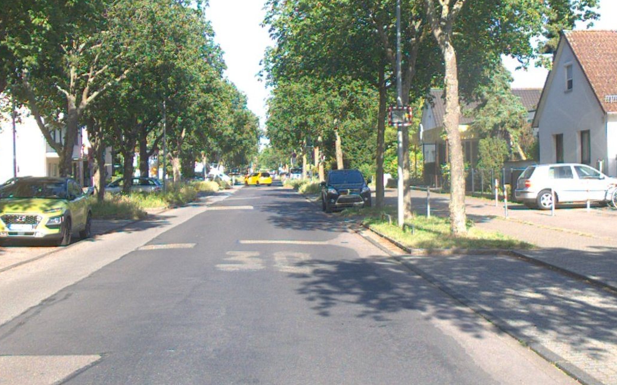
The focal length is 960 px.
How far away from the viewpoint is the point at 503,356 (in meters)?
8.29

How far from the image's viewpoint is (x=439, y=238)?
1931cm

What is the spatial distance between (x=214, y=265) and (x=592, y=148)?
23.9 m

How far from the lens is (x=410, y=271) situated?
611 inches

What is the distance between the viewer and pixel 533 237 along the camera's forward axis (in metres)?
20.4

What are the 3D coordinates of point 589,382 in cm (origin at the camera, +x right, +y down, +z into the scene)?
(212, 136, 725)

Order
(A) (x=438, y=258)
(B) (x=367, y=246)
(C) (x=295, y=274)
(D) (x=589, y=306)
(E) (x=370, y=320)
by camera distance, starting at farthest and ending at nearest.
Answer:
(B) (x=367, y=246)
(A) (x=438, y=258)
(C) (x=295, y=274)
(D) (x=589, y=306)
(E) (x=370, y=320)

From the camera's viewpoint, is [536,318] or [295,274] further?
[295,274]

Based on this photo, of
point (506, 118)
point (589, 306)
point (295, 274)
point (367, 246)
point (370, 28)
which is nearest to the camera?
point (589, 306)

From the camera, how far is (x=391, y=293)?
1262 centimetres

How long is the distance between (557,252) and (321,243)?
6560 millimetres

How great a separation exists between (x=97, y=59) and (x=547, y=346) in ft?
97.9

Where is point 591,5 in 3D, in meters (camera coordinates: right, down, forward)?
(5.36, -3.39, 18.13)

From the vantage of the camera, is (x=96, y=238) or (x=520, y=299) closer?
(x=520, y=299)

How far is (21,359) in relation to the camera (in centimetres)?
829

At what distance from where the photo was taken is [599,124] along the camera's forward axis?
116ft

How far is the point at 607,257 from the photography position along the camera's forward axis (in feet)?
50.6

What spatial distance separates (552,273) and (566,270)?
0.67ft

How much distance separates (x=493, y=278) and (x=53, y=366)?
7.82 metres

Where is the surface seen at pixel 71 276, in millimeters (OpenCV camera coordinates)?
(-3689, 1243, 14998)

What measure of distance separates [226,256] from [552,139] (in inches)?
1046

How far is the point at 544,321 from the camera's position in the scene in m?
10.0

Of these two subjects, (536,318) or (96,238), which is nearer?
(536,318)
